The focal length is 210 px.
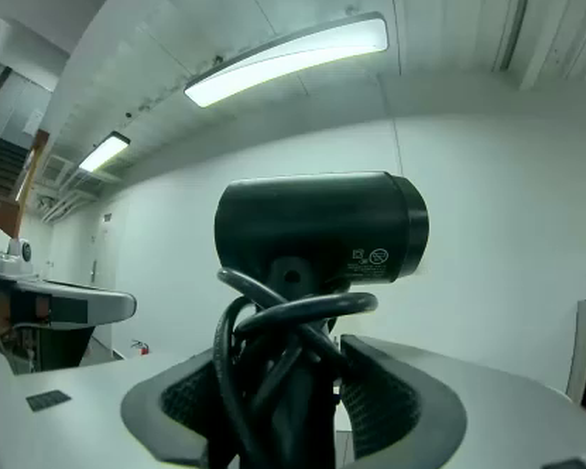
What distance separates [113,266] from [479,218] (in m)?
3.499

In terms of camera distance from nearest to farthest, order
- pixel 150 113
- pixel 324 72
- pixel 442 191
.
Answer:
pixel 442 191 → pixel 324 72 → pixel 150 113

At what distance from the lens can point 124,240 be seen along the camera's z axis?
2.176m

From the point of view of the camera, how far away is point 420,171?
1.062 m

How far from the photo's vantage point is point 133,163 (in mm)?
2532

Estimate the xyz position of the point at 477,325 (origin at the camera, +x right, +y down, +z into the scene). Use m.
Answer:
(0.894, 0.446, 0.793)

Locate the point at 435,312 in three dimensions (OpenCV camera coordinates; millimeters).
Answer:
(697, 387, 896)

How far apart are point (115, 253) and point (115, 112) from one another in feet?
5.463

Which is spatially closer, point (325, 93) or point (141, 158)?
point (325, 93)

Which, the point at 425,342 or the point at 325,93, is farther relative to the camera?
the point at 325,93

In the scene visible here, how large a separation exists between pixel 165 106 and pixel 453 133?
2266mm

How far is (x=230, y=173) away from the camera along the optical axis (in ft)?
5.378

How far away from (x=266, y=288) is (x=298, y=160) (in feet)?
4.625

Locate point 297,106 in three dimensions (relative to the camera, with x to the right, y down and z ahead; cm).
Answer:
(3.1, -99.9, 151.6)

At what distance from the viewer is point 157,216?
1.953 meters

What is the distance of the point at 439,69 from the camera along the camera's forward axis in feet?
3.600

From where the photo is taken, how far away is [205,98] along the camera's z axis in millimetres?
1150

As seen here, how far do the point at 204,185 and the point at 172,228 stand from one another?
493 mm

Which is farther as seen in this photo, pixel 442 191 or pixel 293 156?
pixel 293 156

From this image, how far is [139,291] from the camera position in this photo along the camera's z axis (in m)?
1.867

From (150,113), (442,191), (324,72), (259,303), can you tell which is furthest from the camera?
(150,113)

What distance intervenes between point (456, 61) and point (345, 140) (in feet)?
3.338

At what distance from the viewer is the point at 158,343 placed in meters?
1.622
